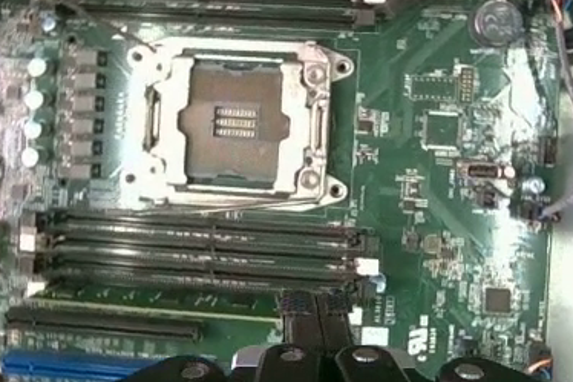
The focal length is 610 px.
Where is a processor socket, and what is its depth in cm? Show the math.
Location: (227, 112)
Opposite edges: (127, 121), (326, 126)
Size in the image = sqrt((326 - 127)^2 + (126 - 121)^2) = 199 px
Real size: about 9.2 cm
Depth = focal length * real size / size in the image = 610 * 9.2 / 199 = 28.2 cm
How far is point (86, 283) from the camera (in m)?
0.280
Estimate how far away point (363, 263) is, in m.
0.257
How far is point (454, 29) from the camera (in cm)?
27.1
